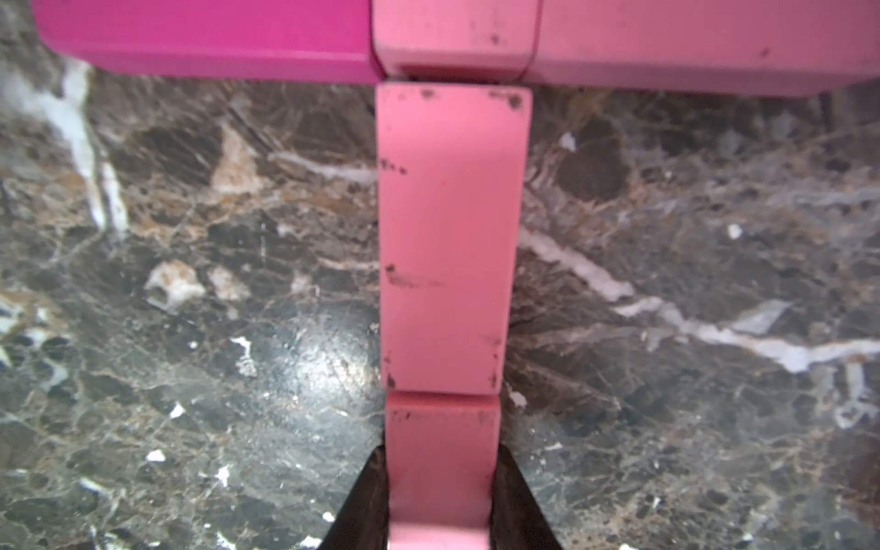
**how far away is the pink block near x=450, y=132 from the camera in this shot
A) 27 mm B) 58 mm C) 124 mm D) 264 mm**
B

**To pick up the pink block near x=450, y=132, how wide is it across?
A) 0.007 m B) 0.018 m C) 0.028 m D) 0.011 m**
C

